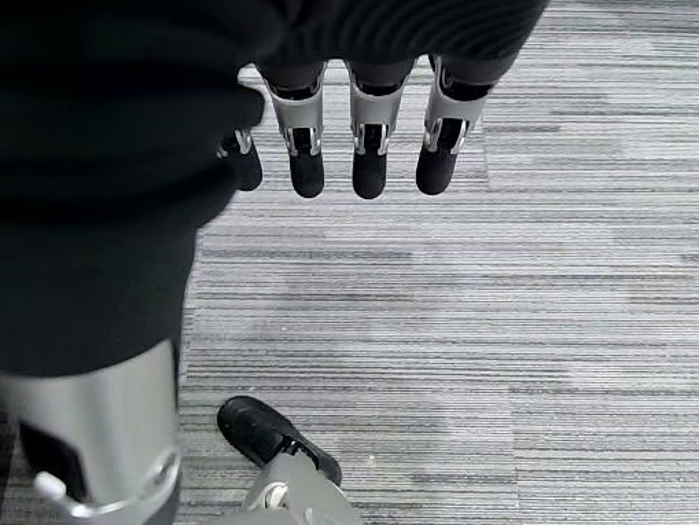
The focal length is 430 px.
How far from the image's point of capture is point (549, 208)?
69.1 centimetres

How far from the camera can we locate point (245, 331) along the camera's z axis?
62.2 cm

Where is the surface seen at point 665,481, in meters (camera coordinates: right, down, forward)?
(0.407, 0.283, 0.564)

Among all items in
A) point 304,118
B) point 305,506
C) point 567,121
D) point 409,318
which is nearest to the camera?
point 304,118

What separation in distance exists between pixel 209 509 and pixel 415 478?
27.1 cm

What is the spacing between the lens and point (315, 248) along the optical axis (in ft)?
2.183

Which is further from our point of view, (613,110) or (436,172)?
(613,110)

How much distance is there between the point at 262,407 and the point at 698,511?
57.3cm

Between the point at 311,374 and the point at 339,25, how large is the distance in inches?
22.27

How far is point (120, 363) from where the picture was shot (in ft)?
0.224

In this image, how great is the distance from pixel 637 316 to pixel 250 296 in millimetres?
560

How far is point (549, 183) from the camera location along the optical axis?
706 millimetres

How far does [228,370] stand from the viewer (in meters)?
0.605

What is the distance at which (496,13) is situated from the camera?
0.078 metres

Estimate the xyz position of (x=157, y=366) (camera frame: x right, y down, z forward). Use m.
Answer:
(-0.034, 0.018, 0.075)

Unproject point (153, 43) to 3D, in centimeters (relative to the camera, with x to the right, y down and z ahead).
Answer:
(-2.2, -2.5, 5.0)

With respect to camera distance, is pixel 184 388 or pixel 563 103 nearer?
pixel 184 388

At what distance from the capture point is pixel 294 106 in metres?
0.140

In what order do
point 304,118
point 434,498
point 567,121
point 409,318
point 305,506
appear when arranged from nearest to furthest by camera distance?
point 304,118
point 305,506
point 434,498
point 409,318
point 567,121

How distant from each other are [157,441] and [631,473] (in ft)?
2.205

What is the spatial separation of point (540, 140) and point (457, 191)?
16.8 cm

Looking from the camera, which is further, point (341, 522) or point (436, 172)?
point (341, 522)

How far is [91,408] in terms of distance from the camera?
69 mm
